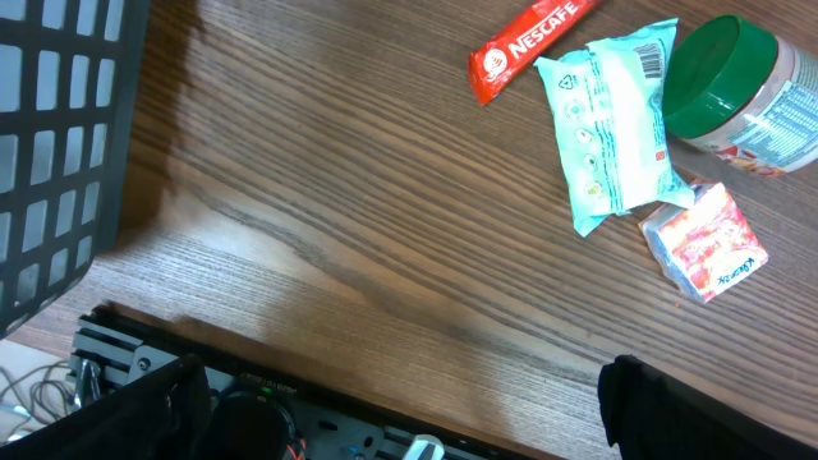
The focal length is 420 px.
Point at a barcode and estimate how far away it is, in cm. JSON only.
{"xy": [648, 51], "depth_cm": 24.3}
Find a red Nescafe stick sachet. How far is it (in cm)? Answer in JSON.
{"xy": [513, 50], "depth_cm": 26.4}
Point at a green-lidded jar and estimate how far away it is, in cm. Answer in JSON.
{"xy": [739, 102], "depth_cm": 22.1}
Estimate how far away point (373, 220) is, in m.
0.31
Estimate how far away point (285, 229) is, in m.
0.31
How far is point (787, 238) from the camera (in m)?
0.31
